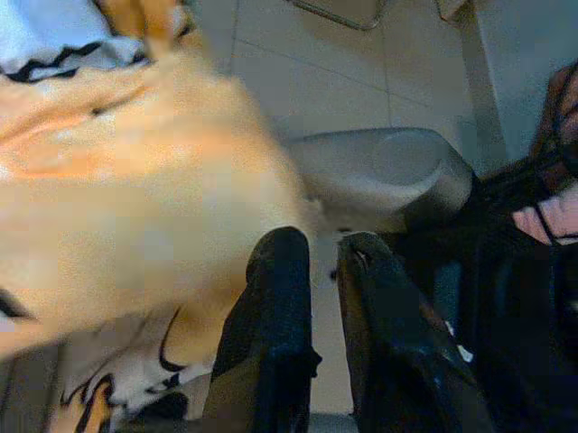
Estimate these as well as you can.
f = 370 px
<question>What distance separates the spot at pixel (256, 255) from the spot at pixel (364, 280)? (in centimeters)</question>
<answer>2.8 cm</answer>
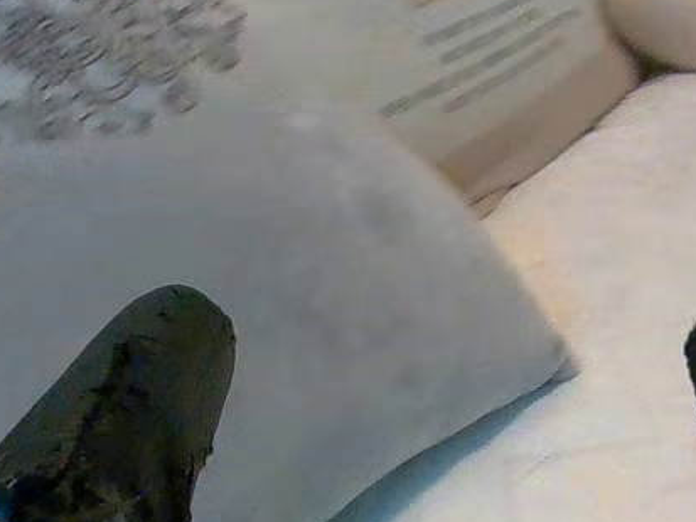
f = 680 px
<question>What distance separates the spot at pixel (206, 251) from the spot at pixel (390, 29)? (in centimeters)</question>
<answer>34.9 cm</answer>
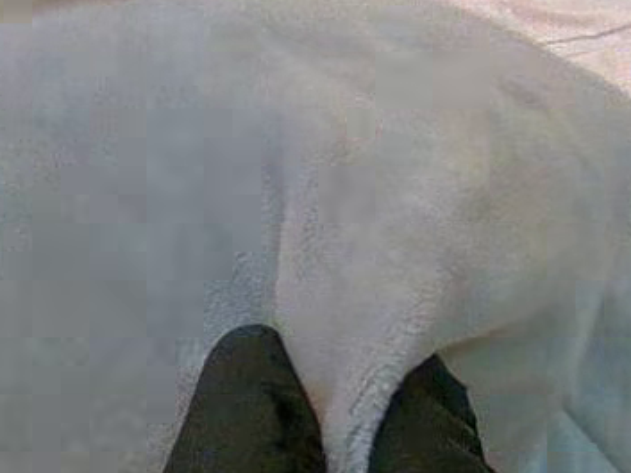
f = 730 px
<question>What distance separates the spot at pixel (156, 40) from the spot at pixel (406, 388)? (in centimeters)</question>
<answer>9.8 cm</answer>
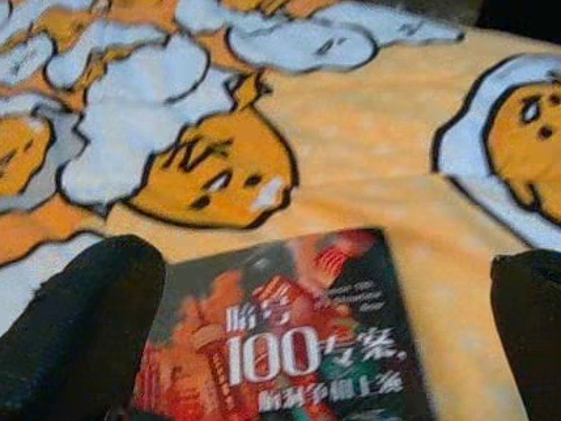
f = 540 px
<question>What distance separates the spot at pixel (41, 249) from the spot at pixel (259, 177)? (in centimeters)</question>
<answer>14.2 cm</answer>
